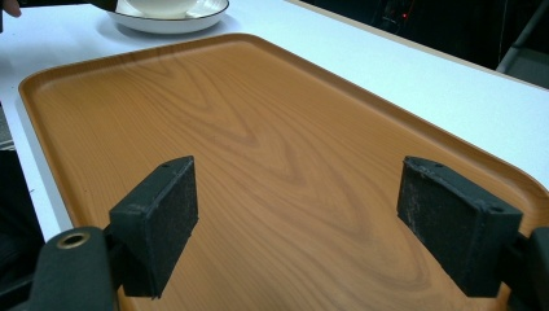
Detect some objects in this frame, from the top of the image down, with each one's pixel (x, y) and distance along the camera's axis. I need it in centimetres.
- white plate: [202, 14]; 43.1 cm
- brown wooden tray: [298, 166]; 21.2 cm

